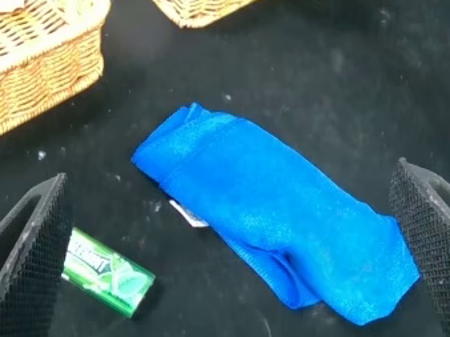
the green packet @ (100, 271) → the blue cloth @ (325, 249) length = 14.1 cm.
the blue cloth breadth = 8.2 cm.
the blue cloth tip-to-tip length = 19.8 cm.
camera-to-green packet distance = 26.9 cm.
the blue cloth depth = 26.8 cm.
